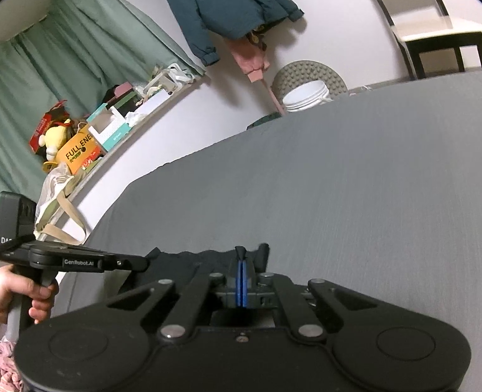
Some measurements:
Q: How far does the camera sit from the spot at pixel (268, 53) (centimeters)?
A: 131.4cm.
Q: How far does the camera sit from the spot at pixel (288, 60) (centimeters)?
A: 130.7cm.
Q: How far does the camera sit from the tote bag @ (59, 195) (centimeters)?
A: 68.6cm.
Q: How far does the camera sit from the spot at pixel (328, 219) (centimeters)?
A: 18.5cm.
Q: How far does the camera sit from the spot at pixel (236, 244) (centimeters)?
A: 23.4cm.
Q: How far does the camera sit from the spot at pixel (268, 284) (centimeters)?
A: 9.7cm.
